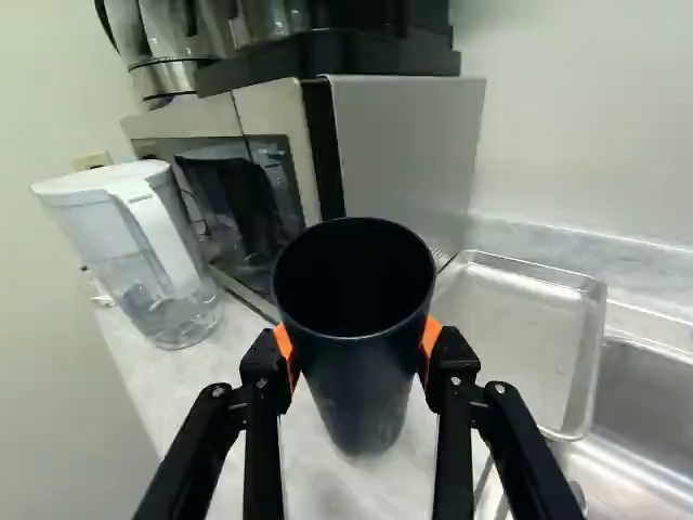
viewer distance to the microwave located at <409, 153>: 10.8 in
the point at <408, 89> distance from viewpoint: 9.5 in
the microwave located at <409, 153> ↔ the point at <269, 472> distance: 11.2 in
